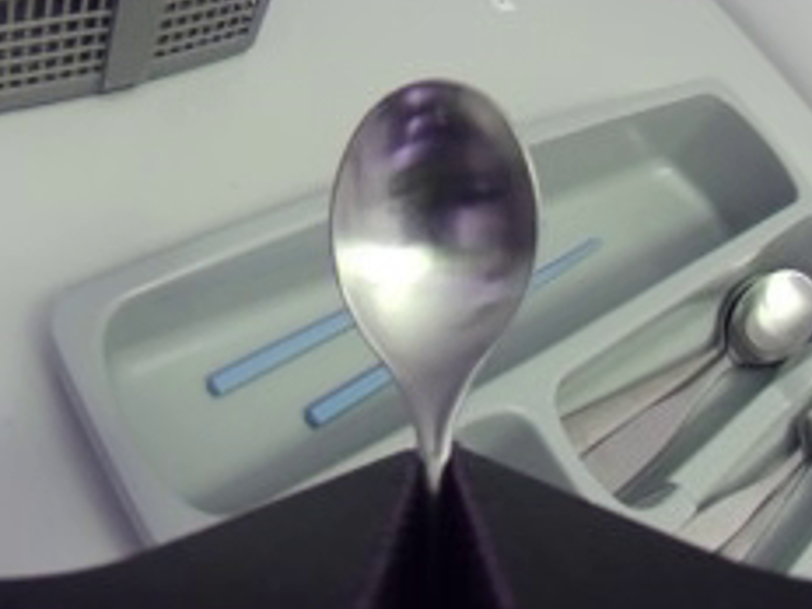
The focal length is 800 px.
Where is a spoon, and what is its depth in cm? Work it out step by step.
Location: (435, 246)
Edge pixels: (341, 285), (530, 285)
Apparent size = 530 - 341 = 189 px
Physical size ≈ 2.4 cm
Distance from the camera = focal length · physical size / apparent size = 800 · 2.4 / 189 = 10.2 cm
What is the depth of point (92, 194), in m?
0.28
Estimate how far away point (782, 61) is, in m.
0.62
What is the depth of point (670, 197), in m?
0.43
